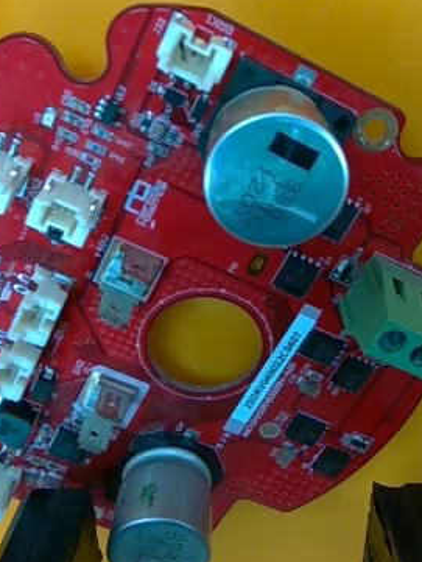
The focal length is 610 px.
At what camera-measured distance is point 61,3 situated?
86 millimetres

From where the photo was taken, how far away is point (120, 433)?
0.107 meters

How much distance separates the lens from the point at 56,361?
100mm

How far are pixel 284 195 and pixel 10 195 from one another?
3.6 centimetres

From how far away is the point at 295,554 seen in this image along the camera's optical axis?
12.5cm

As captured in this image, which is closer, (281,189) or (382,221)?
(281,189)

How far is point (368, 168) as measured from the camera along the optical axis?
83 millimetres

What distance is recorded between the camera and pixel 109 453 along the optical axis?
4.31 inches

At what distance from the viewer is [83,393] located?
102mm

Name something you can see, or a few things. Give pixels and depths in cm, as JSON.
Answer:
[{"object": "round red circuit board", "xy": [175, 263], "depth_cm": 9.1}]

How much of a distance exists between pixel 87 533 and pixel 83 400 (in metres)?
0.021

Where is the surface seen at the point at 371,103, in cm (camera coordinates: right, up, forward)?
(2.1, 2.3, 7.8)

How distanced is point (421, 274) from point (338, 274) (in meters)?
0.012

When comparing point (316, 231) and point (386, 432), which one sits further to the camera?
point (386, 432)

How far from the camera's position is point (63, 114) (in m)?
0.080

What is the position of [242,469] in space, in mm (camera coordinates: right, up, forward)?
(6, -33, 112)
